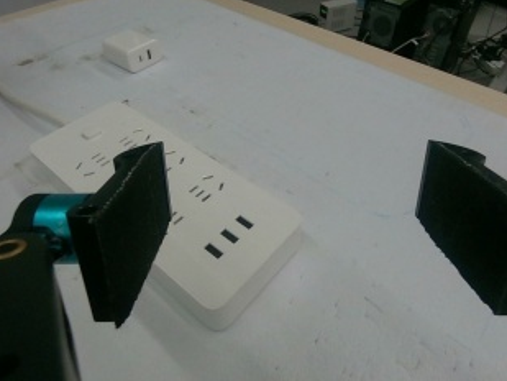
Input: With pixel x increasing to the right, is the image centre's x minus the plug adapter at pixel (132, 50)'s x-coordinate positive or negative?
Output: Positive.
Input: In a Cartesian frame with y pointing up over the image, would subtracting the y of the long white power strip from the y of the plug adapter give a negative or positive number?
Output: Positive.
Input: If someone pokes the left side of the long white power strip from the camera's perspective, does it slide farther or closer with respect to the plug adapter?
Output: Farther.
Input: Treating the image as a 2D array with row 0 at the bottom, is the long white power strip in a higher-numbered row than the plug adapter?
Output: No.
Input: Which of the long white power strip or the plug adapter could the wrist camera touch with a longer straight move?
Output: The plug adapter.
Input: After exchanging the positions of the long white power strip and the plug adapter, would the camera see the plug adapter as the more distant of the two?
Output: No.
